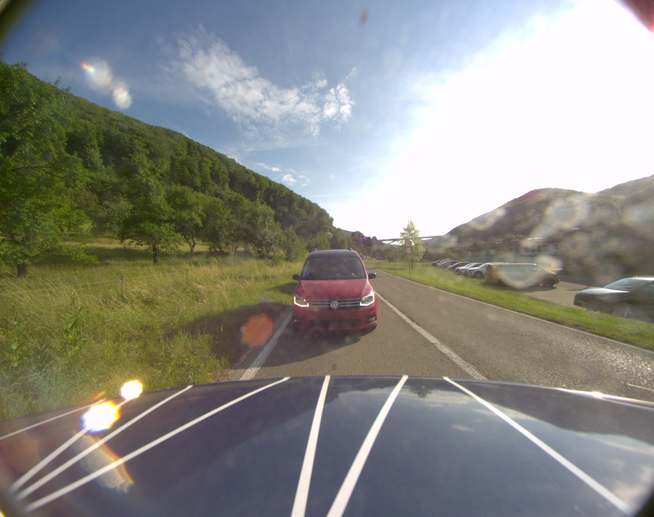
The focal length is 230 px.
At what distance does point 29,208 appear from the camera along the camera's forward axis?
8.20m

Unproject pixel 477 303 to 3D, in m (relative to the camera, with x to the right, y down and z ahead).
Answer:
(5.27, 1.48, 8.14)

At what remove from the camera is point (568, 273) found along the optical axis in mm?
26724

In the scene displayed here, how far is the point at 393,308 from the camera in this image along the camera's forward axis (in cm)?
747

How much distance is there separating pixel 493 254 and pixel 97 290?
75.3 m

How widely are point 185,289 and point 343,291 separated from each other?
8.55m

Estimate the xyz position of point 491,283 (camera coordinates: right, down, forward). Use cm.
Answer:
(1390, 190, 1959)

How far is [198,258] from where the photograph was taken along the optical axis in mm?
22885

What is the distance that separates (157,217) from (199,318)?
15755mm

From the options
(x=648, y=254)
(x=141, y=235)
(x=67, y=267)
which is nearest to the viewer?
(x=67, y=267)

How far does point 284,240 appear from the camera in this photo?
32.2 meters

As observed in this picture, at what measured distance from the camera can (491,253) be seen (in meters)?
63.2

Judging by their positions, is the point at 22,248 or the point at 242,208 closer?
the point at 22,248

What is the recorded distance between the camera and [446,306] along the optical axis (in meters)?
7.53

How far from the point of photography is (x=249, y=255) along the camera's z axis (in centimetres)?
3128

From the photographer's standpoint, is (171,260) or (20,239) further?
(171,260)

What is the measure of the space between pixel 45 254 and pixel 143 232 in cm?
560

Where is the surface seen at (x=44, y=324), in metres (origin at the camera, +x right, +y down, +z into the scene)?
(-6.37, 1.42, 5.15)

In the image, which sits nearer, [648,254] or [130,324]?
[130,324]

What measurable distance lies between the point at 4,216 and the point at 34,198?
1.10 metres

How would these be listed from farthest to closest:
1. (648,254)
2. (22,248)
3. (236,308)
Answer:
1. (648,254)
2. (22,248)
3. (236,308)

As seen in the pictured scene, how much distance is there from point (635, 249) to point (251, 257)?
3774 cm

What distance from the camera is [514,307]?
7.28 m
